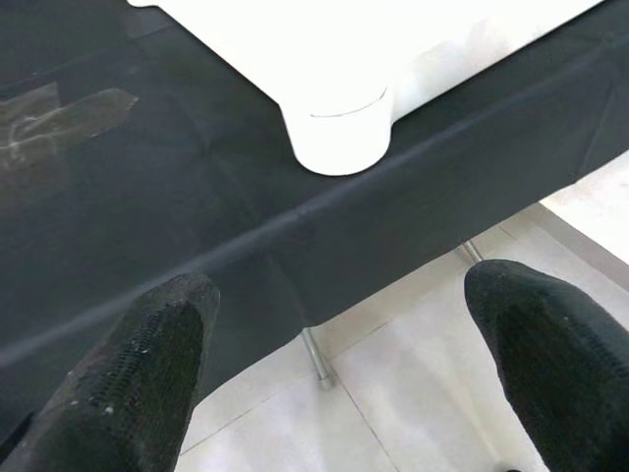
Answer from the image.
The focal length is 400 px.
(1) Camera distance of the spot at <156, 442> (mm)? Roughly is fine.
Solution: around 66 millimeters
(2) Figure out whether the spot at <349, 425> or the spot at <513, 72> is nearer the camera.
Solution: the spot at <513, 72>
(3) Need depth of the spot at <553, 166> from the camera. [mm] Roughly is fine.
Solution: around 308 millimeters
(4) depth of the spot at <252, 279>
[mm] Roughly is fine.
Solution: around 238 millimeters
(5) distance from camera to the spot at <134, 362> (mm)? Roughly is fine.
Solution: around 63 millimeters
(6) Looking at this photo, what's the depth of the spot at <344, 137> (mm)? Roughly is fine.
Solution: around 220 millimeters
